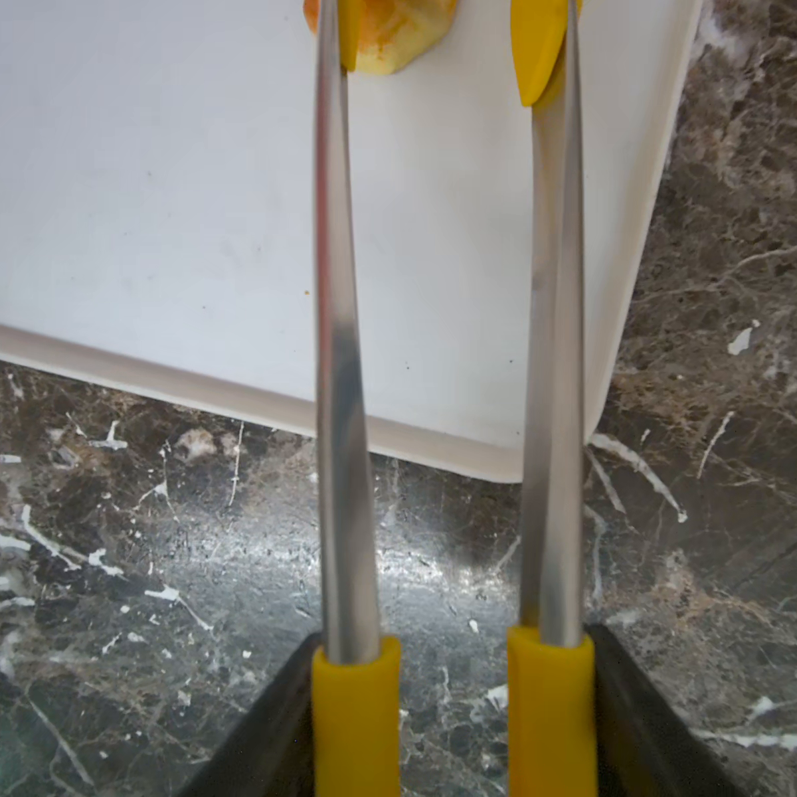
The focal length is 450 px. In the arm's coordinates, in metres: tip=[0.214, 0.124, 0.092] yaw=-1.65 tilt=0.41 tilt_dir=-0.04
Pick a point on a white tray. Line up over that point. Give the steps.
White tray: at (93, 208)
Going straight down, the gripper lands at: (463, 520)
Error right in the picture ≈ -0.141 m
Error up in the picture ≈ 0.112 m
Picture right, in the arm's axes = (cos(yaw), sin(yaw)) = (cos(-1.65), sin(-1.65)) = (-0.079, -0.997)
Picture up, in the arm's axes = (-sin(yaw), cos(yaw)) = (0.997, -0.079)
Move = error right × picture right + error up × picture up = -0.141 × (-0.079, -0.997) + 0.112 × (0.997, -0.079) = (0.123, 0.132) m
New position = tip + move = (0.214, 0.124) + (0.123, 0.132) = (0.337, 0.256) m
Length of the move = √(0.123² + 0.132²) = 0.180 m
Lined up before the move (within 0.02 m)? 0.180 ≥ 0.02, so no
